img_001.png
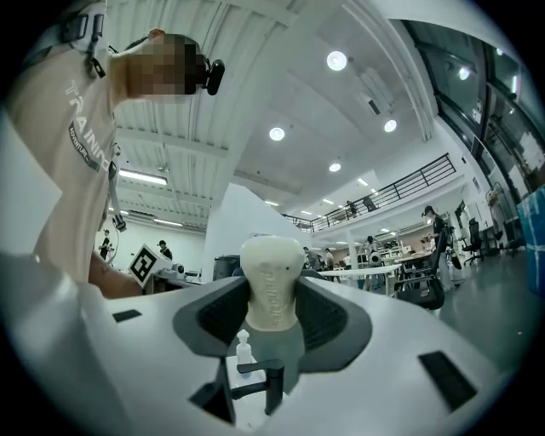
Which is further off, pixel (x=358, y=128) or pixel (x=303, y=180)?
Pixel (x=303, y=180)
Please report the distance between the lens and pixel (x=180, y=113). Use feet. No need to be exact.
Roughly 4 ft
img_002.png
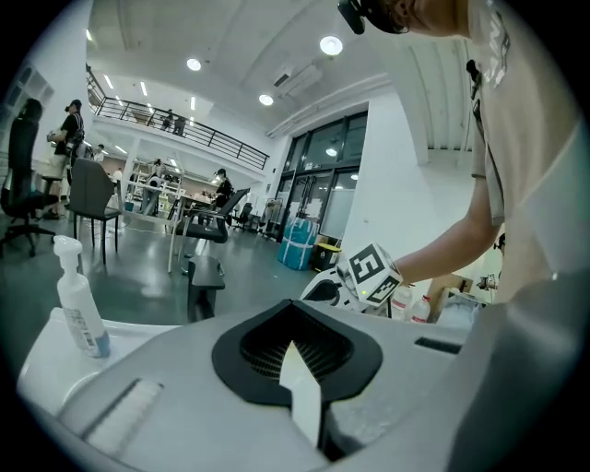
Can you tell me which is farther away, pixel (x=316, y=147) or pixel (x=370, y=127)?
Pixel (x=316, y=147)
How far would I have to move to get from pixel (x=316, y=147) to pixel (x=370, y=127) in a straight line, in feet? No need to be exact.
Roughly 7 ft
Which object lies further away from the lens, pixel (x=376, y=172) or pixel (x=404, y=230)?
Pixel (x=376, y=172)
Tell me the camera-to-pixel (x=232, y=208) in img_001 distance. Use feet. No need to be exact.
Roughly 12 ft
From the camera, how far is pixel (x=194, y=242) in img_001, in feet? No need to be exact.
Roughly 18 ft
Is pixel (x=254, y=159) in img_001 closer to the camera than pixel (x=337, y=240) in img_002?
Nope
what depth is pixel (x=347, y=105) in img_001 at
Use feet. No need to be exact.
Roughly 11 ft
